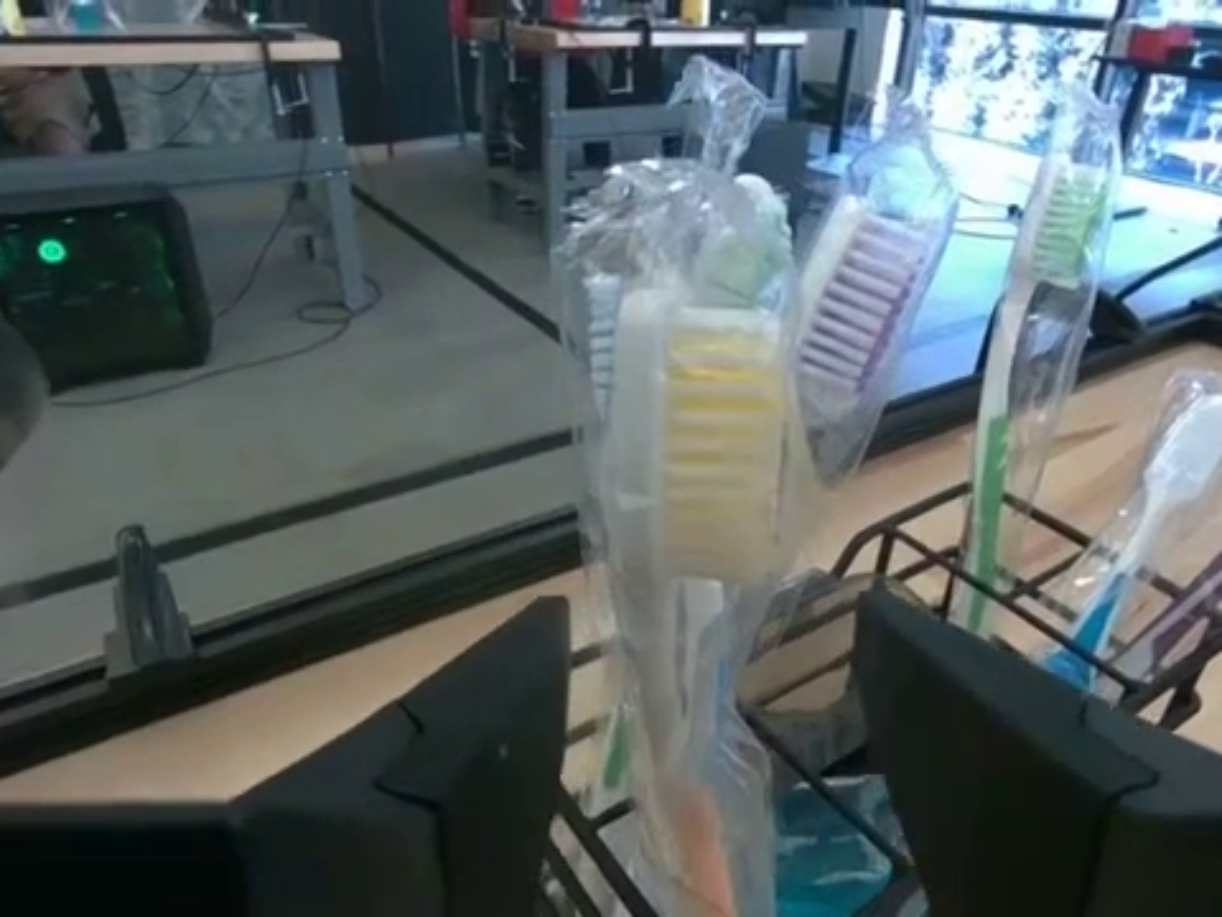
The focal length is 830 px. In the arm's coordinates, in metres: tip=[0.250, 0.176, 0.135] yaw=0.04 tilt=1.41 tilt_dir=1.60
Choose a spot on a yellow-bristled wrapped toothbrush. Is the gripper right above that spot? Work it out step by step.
Yellow-bristled wrapped toothbrush: at (693, 472)
Spot straight below the gripper: (722, 610)
Gap right in the picture ≈ -0.006 m
Gap up in the picture ≈ 0.005 m
Picture right, in the arm's axes = (cos(yaw), sin(yaw)) = (cos(0.04), sin(0.04)) = (0.999, 0.040)
Picture up, in the arm's axes = (-sin(yaw), cos(yaw)) = (-0.040, 0.999)
Move = gap right * picture right + gap up * picture up = -0.006 * (0.999, 0.040) + 0.005 * (-0.040, 0.999) = (-0.006, 0.005) m
Goal = tip + move = (0.250, 0.176) + (-0.006, 0.005) = (0.244, 0.181) m
Distance to move = sqrt((-0.006)^2 + 0.005^2) = 0.008 m
Lined up (within 0.02 m)? 0.008 < 0.02, so yes
